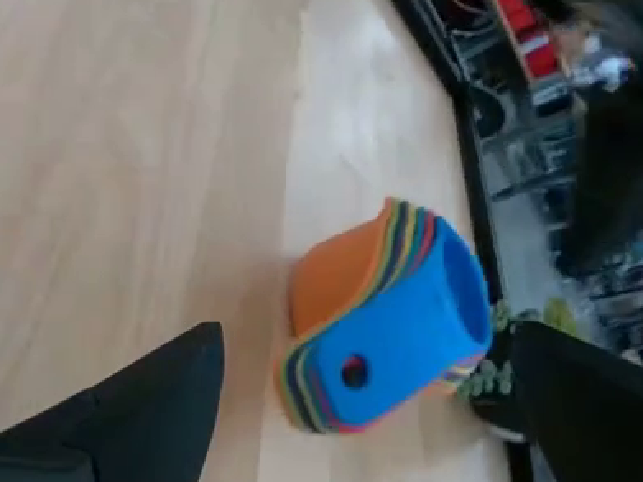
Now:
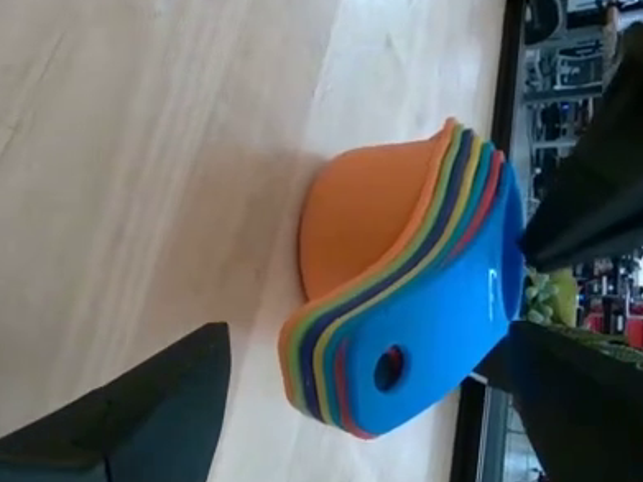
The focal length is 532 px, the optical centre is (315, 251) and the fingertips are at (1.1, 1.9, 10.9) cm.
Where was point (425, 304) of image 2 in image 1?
[375, 319]
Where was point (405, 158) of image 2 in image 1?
[359, 234]
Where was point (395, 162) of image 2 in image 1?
[352, 238]
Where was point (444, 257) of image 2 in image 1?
[391, 286]
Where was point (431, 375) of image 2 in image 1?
[395, 375]
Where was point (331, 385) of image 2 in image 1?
[313, 395]
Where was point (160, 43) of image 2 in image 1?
[151, 192]
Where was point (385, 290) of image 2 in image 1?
[343, 316]
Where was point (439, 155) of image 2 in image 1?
[383, 223]
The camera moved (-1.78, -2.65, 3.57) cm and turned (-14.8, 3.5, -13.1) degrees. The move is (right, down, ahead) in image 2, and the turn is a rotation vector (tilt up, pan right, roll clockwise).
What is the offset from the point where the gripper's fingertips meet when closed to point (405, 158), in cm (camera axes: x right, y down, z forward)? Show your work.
Same point in image 1: (359, 234)
Lens distortion: small
Corrected for the turn = (359, 234) rotated by (14.8, -3.5, 13.1) degrees = (347, 101)
Parallax in x = 347 - 405 = -58 px
Pixels from centre = 347 - 315 = 32 px
Depth = (focal length * move right - pixels from centre * move ahead) / parallax = (532 * (-1.78) - 32 * 3.57) / (-58) = (-946.96 - 114.24) / (-58) = -1061.2 / (-58) = 18.3 cm
Right of the camera = (x - centre x) * depth / focal length = (405 - 315) * 18.3 / 532 = 3.1 cm
Down from the camera = (y - centre y) * depth / focal length = (158 - 251) * 18.3 / 532 = -3.2 cm
Offset = (right, down, depth) - fingertips = (3.1, -3.2, 18.3) - (1.1, 1.9, 10.9) = (2.0, -5.1, 7.4) cm
Would closing now pinch that exact spot? no
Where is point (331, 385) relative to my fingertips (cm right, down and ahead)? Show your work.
Same point in image 1: (313, 395)
Lens distortion: small
Corrected for the turn = (313, 395) rotated by (14.8, -3.5, 13.1) degrees = (265, 248)
Parallax in y = 248 - 385 = -137 px
Pixels from centre = 248 - 251 = -3 px
Depth = (focal length * move down - pixels from centre * move ahead) / parallax = (532 * (-2.65) - (-3) * 3.57) / (-137) = (-1409.8 - (-10.71)) / (-137) = -1399.09 / (-137) = 10.2 cm
Right of the camera = (x - centre x) * depth / focal length = (331 - 315) * 10.2 / 532 = 0.3 cm
Down from the camera = (y - centre y) * depth / focal length = (385 - 251) * 10.2 / 532 = 2.6 cm
Offset = (right, down, depth) - fingertips = (0.3, 2.6, 10.2) - (1.1, 1.9, 10.9) = (-0.8, 0.7, -0.7) cm
Would closing now pinch that exact spot? yes
